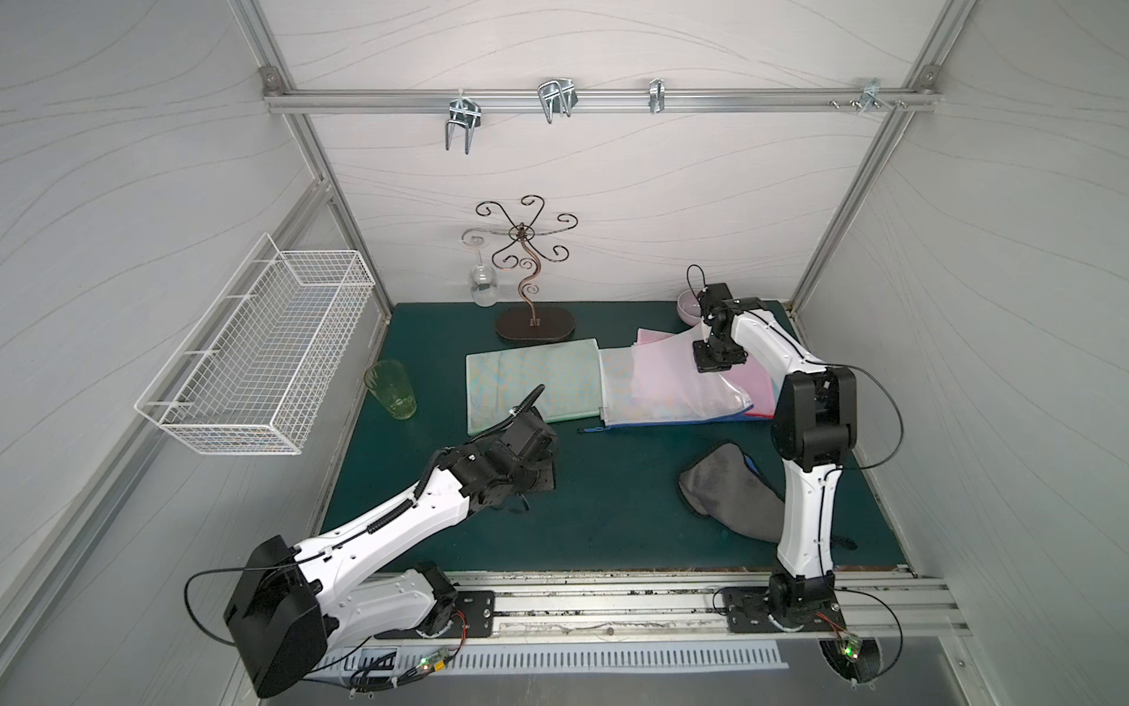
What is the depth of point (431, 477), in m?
0.527
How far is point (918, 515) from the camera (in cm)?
84.4
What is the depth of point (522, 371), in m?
1.100
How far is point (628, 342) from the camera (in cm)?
115.2
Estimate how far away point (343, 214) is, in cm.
100.4
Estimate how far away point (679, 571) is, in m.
0.805
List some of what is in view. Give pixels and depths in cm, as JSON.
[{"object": "aluminium base rail", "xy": [566, 607], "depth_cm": 76.5}, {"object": "green drinking glass", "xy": [388, 380], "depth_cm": 96.3}, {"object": "hanging wine glass", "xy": [483, 279], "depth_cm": 98.0}, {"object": "bronze scroll stand", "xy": [530, 323], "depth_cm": 117.7}]
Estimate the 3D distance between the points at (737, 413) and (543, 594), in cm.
53.6
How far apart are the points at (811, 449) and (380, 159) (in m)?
0.990
